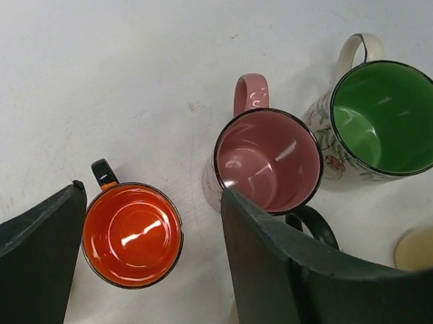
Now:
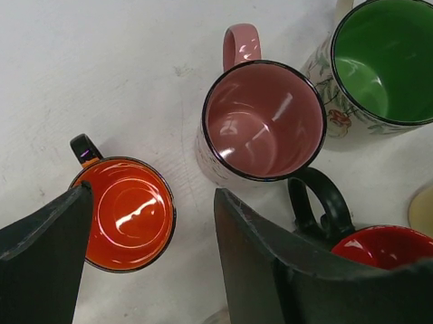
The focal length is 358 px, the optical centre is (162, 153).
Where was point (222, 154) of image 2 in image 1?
[226, 185]
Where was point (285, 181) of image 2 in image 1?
[283, 217]
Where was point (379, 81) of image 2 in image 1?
[373, 131]
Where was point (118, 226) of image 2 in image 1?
[124, 245]
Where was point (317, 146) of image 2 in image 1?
[314, 186]
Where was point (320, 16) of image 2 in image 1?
[323, 67]
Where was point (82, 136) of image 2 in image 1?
[103, 160]
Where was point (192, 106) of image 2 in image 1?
[202, 139]
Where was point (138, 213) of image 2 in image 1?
[144, 234]
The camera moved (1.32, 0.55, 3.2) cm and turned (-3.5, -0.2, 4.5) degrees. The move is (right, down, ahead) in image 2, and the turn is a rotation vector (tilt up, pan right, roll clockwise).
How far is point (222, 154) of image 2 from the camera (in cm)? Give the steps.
Match in image 1: (226, 185)
Lens distortion: small
Corrected for the turn = (226, 185) rotated by (3.5, 0.2, -4.5) degrees = (229, 158)
Parallax in x = 229 - 222 = 7 px, too small to triangulate
Depth ~ 35.4 cm
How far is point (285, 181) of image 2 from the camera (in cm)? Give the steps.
Match in image 1: (283, 217)
Lens distortion: small
Corrected for the turn = (283, 217) rotated by (3.5, 0.2, -4.5) degrees = (287, 185)
Parallax in y = 185 - 181 = 4 px, too small to triangulate
Depth ~ 35.4 cm
